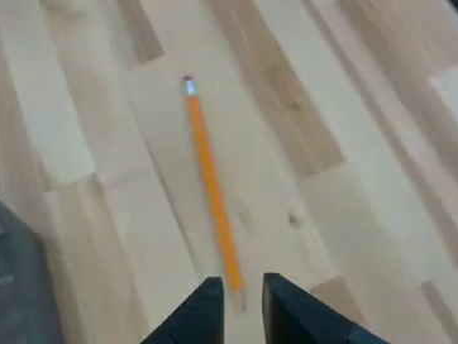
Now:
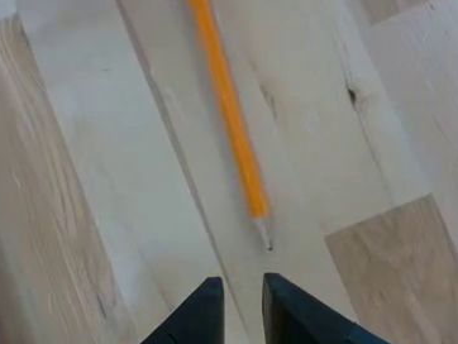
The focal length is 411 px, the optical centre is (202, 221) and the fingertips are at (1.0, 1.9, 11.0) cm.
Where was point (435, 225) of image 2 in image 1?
[345, 294]
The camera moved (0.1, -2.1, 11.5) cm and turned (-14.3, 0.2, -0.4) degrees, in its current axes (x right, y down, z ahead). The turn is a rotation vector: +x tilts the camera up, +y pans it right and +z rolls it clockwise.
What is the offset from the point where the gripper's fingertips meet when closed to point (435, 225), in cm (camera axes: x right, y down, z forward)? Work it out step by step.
Match in image 1: (345, 294)
Lens distortion: small
Without the rotation = (345, 294) rotated by (14.3, -0.2, 0.4) degrees = (341, 192)
Disparity in x = 341 - 435 = -94 px
Pixels from centre = 341 - 202 = 139 px
Depth = (focal length · move right - pixels from centre · move ahead) / disparity = (411 · 0.1 - 139 · 11.5) / (-94) = (41.1 - 1598.5) / (-94) = -1557.4 / (-94) = 16.6 cm
Right of the camera = (x - centre x) · depth / focal length = (435 - 202) · 16.6 / 411 = 9.4 cm
Down from the camera = (y - centre y) · depth / focal length = (225 - 221) · 16.6 / 411 = 0.2 cm
From the fingertips = (right, down, depth) - fingertips = (9.4, 0.2, 16.6) - (1.0, 1.9, 11.0) = (8.4, -1.7, 5.6) cm
If I closed now, would that point be between the fingertips? no
